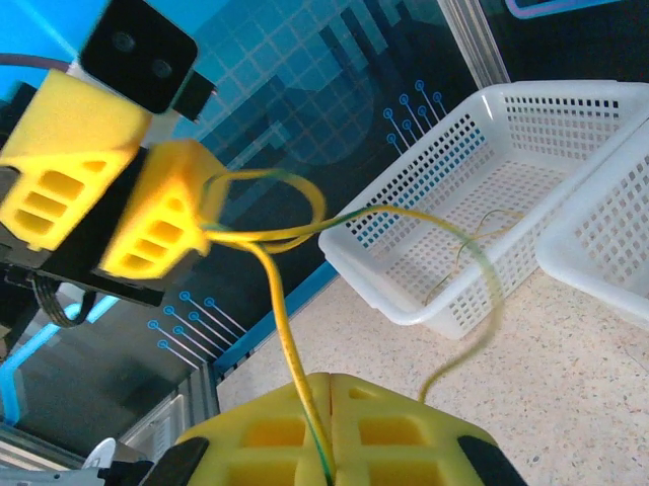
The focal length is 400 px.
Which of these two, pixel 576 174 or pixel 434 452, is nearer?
pixel 434 452

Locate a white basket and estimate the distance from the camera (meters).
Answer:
(487, 152), 0.608 meters

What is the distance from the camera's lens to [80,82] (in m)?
0.11

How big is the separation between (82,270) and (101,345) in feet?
1.92

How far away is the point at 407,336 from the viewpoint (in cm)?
49.1

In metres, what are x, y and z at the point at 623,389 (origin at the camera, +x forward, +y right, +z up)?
(0.321, 0.243, -0.116)

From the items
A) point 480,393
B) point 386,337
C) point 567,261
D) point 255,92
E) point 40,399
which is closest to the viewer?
point 567,261

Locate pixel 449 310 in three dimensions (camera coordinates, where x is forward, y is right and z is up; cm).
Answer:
(38.4, 12.0, -6.1)

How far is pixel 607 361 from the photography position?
1.118 feet

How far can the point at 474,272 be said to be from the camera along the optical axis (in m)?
0.36

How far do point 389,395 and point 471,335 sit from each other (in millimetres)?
396

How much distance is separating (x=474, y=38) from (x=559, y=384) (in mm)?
568

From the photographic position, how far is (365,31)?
61.6 cm

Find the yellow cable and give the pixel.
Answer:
(279,304)

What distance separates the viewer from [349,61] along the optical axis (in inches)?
24.59

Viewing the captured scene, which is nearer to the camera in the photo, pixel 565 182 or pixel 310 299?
pixel 565 182

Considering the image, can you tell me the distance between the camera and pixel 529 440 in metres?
0.34

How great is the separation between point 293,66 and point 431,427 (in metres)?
0.62

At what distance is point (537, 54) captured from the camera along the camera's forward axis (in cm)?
60.8
